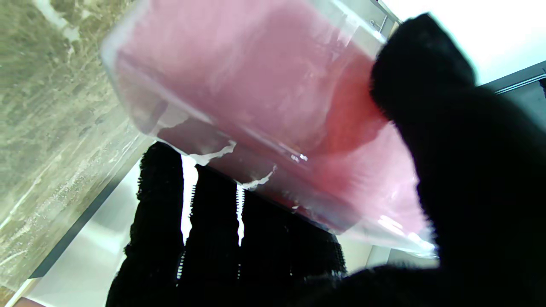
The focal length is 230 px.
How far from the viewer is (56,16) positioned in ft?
0.350

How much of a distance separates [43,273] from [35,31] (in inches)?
18.18

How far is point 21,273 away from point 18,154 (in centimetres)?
26.3

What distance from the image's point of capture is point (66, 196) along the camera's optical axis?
26.4cm

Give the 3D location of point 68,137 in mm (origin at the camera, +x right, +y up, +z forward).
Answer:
(-157, 12, 185)

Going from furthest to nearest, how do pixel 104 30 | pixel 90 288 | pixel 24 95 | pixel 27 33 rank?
pixel 90 288, pixel 104 30, pixel 24 95, pixel 27 33

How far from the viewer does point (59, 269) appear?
0.397m

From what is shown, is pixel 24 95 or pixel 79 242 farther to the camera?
pixel 79 242

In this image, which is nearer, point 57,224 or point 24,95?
point 24,95

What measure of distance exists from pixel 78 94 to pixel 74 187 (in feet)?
0.544

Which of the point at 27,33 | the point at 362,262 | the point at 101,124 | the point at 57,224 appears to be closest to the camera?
the point at 27,33

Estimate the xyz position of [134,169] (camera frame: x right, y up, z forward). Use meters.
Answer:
(-0.276, -0.036, 0.490)

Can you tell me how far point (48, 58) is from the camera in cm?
11.8

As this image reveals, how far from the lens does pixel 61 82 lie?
0.137 m

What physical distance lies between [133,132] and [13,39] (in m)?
0.261

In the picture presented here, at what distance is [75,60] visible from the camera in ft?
0.447

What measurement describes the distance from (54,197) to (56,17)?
207mm

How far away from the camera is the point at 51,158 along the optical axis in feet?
0.603

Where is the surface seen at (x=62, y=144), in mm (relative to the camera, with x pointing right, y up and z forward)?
(-162, 7, 184)

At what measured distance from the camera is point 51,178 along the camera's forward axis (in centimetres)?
20.5

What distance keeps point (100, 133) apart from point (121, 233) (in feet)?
0.981

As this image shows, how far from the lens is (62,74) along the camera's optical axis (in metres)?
0.134

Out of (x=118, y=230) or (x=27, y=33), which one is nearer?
(x=27, y=33)
